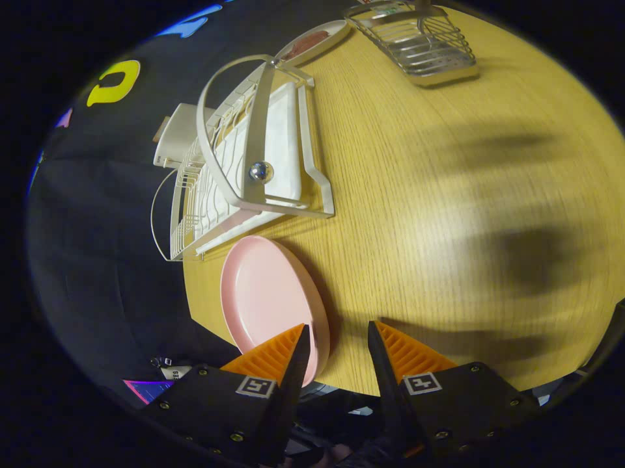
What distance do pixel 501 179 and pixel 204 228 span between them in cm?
49.4

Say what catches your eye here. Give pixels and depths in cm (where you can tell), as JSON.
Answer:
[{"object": "basket", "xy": [415, 42]}, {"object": "pink plate", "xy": [271, 299], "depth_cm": 22.4}]

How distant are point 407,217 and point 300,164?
133mm

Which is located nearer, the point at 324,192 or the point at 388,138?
the point at 388,138

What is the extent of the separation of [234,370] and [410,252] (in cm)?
13.0

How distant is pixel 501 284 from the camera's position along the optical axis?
0.267 ft

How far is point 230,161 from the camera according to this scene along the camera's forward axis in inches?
14.50

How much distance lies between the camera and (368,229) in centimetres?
15.3

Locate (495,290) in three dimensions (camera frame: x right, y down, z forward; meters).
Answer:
(0.102, 0.036, 0.083)

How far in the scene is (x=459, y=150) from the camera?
0.11 m

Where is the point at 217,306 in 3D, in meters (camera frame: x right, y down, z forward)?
(-0.194, 0.160, 0.372)

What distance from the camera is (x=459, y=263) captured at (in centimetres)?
10.3

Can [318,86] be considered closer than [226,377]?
No

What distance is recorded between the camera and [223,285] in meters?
0.28

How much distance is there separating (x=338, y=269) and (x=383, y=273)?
4.0 cm

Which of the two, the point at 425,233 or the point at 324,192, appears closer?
the point at 425,233

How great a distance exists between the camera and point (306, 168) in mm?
182

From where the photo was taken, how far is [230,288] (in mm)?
281
